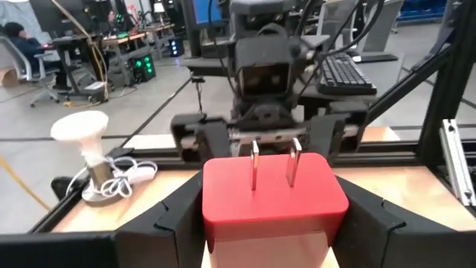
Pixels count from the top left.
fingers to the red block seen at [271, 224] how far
3.6 centimeters

